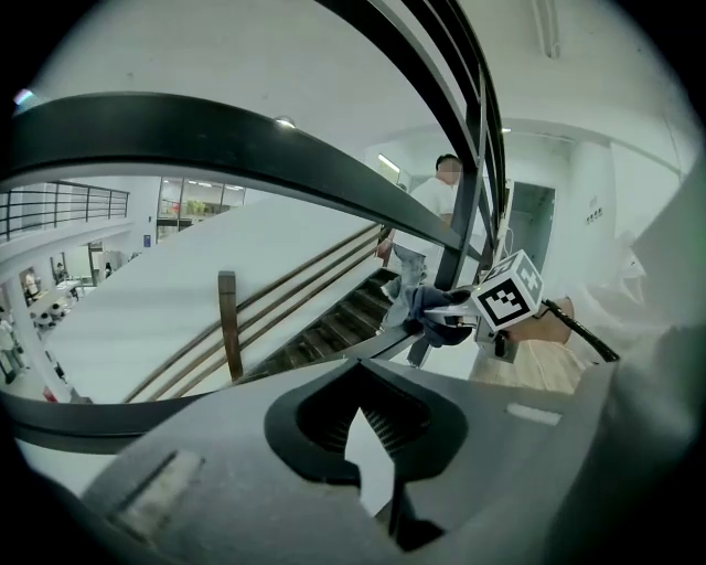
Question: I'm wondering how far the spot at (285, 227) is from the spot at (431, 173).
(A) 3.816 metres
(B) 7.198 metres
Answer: (A) 3.816 metres

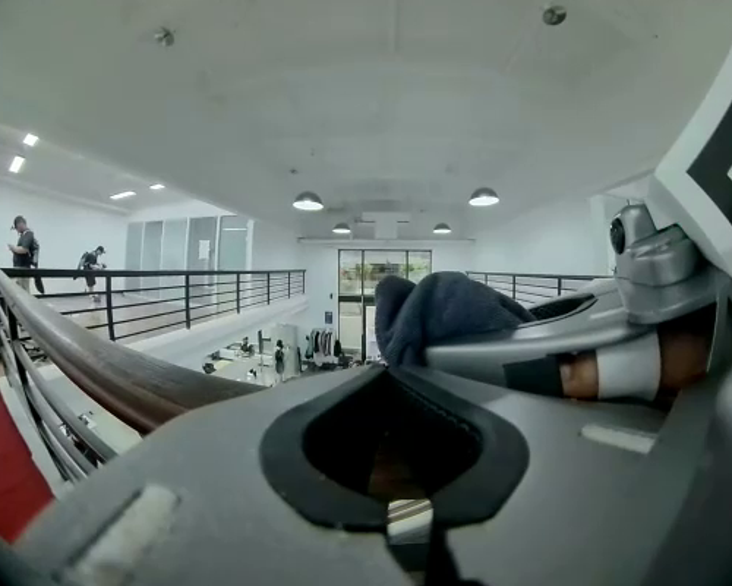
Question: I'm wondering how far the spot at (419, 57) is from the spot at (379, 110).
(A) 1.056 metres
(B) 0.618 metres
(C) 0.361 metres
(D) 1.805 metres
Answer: (A) 1.056 metres

